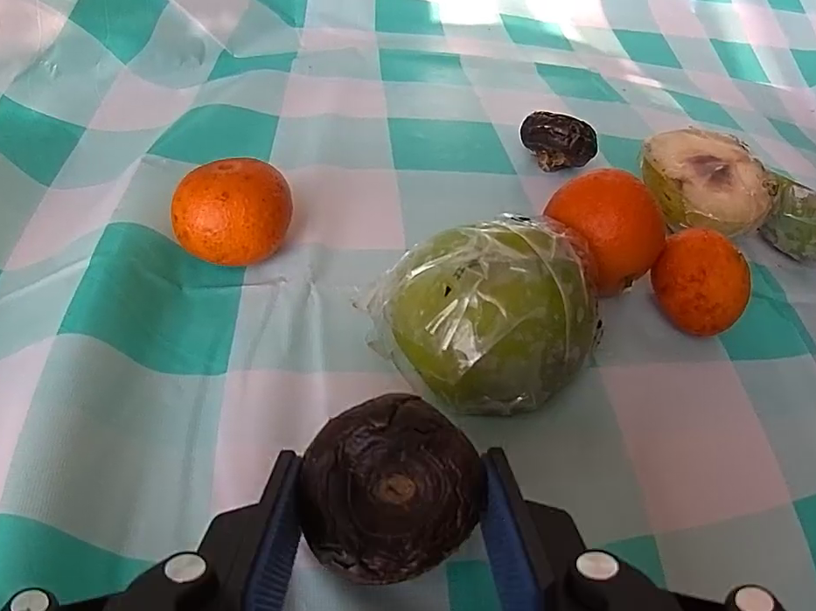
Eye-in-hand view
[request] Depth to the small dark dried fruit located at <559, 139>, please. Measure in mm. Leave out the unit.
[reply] 223
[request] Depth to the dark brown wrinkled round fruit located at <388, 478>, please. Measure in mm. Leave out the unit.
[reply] 107
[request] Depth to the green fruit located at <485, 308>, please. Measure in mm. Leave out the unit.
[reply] 135
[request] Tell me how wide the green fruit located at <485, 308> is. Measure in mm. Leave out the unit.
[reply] 57
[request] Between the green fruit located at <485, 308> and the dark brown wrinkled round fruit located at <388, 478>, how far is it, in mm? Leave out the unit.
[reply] 51
